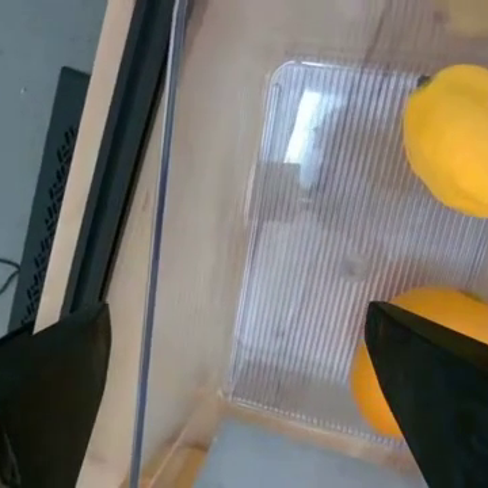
If the next step is backing off from the yellow lemon at [477, 143], which way, left or right in the camera image, should the gripper head?
Left
If you push the yellow lemon at [477, 143] sideways from its right side, as seen from the camera, does it move toward the gripper or away from the gripper?
Toward the gripper
From the camera's view, which side of the orange at [465, 315], left or right, is farther from the gripper?
Right
